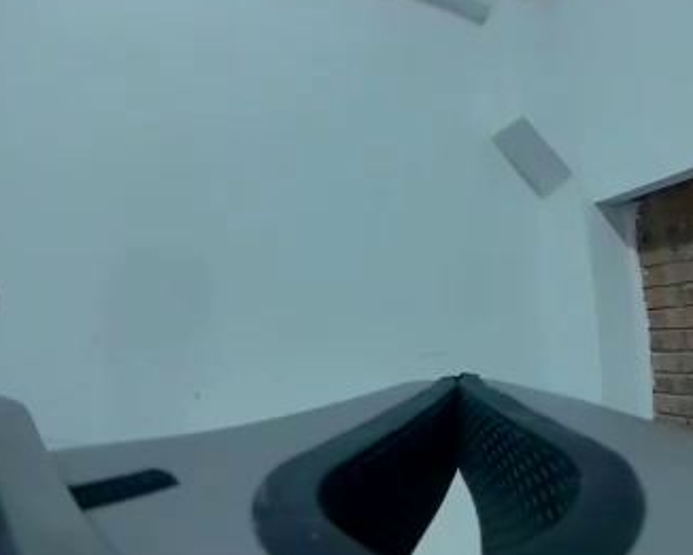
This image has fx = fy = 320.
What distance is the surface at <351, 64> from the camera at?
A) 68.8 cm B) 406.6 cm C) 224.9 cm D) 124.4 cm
A) 68.8 cm
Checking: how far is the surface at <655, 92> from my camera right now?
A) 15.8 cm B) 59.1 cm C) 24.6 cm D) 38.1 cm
D) 38.1 cm
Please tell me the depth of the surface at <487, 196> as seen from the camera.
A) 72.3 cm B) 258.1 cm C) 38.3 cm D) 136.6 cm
A) 72.3 cm
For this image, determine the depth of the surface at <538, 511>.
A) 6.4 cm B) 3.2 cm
A) 6.4 cm
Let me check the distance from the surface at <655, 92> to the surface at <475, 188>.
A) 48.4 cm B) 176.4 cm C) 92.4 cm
A) 48.4 cm
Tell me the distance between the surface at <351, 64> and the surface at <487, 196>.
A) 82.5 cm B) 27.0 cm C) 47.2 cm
C) 47.2 cm
